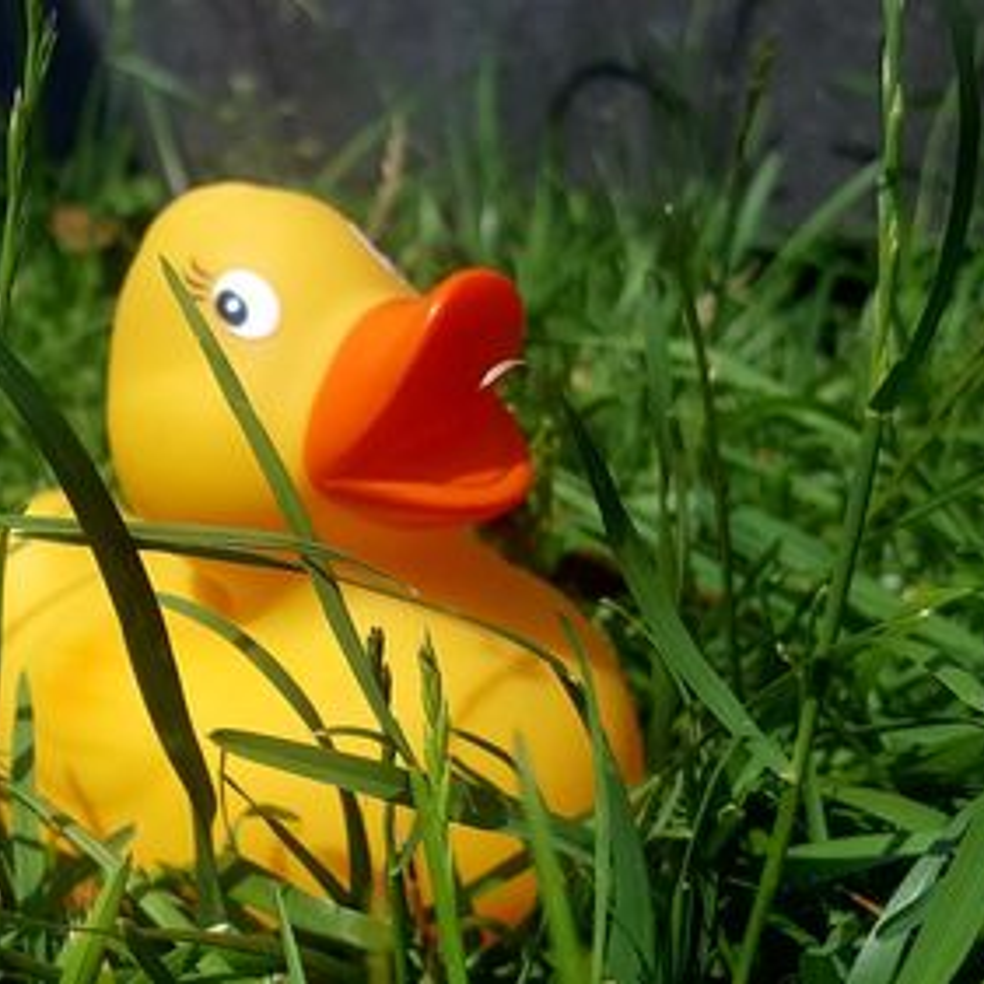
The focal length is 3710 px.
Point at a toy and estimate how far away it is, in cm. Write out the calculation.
Location: (362, 495)
Endpoints: (292, 194), (306, 880)
Apparent size = √((306 − 292)² + (880 − 194)²) = 686 px
Actual size ≈ 8.3 cm
Depth = focal length × actual size ÷ apparent size = 3710 × 8.3 ÷ 686 = 44.9 cm
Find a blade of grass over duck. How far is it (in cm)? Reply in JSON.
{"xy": [96, 530], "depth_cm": 37.5}
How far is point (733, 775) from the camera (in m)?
0.43
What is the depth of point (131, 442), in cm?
46.3
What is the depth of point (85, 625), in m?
0.46
